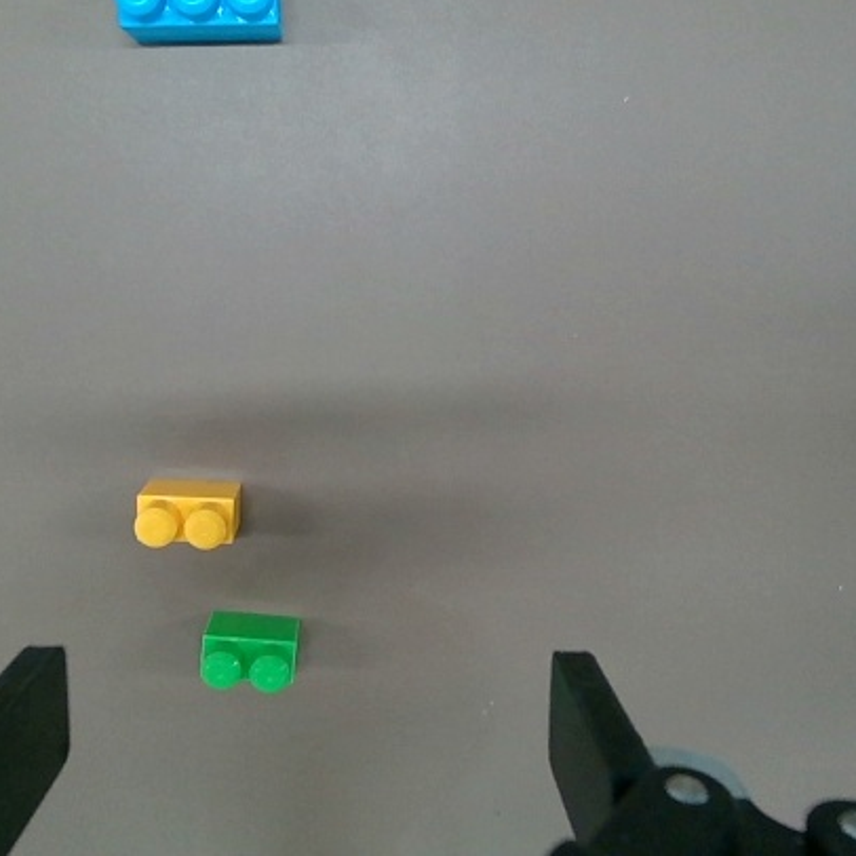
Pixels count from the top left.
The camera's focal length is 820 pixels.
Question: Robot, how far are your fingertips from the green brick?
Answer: 0.400 m.

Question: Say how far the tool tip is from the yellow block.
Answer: About 0.375 m from the yellow block.

